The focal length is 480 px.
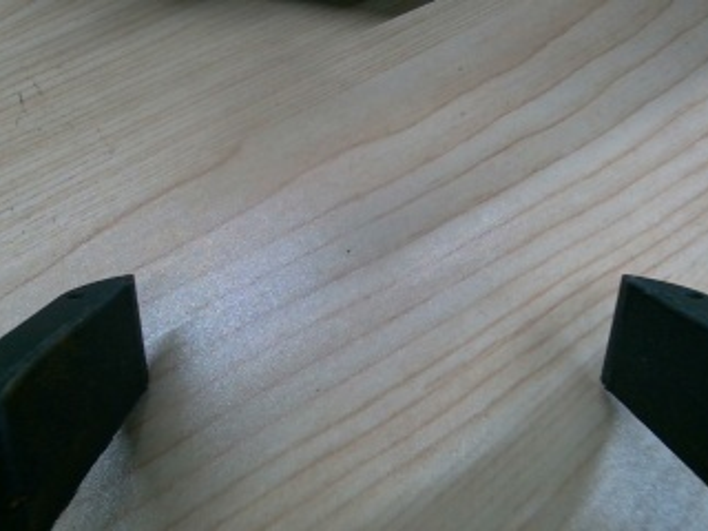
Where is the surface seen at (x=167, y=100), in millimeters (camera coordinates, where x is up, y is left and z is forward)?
(52, 59, 148)

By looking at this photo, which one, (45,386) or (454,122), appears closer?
(45,386)

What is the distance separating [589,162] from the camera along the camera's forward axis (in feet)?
0.509

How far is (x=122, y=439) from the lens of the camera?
0.110 m

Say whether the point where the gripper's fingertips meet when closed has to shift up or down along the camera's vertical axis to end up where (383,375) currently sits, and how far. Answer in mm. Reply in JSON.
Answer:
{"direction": "down", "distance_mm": 20}

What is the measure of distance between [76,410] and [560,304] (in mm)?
120

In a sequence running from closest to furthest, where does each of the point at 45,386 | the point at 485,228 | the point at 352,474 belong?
the point at 45,386 → the point at 352,474 → the point at 485,228

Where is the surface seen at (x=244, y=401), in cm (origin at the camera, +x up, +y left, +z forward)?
(-3.4, 2.7, 11.7)

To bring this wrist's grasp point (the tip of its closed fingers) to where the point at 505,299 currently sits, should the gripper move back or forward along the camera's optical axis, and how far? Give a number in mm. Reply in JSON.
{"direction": "forward", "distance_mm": 21}

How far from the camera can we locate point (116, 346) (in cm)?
8.0

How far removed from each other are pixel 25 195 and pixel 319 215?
0.084 m

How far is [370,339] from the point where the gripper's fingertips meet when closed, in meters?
0.017

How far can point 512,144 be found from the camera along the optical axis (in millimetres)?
155

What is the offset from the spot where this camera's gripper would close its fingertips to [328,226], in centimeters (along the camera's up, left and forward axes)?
(1.9, 1.0, 2.4)

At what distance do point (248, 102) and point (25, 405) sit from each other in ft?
0.383

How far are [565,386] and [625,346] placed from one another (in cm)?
3.8

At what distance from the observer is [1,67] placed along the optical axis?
0.480 feet

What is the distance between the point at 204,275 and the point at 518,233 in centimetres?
9.1

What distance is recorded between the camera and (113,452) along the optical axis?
0.358ft

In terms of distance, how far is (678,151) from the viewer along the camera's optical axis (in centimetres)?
16.0

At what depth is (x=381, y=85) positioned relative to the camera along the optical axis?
0.522ft

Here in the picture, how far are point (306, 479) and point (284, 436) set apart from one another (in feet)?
0.036

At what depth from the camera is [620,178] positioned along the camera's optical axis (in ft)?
0.505

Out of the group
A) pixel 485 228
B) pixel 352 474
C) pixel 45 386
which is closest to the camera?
pixel 45 386

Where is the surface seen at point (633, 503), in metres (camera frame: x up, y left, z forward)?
(-0.057, -0.067, 0.118)

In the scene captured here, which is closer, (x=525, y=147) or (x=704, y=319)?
(x=704, y=319)

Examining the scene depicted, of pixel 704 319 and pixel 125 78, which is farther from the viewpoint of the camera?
pixel 125 78
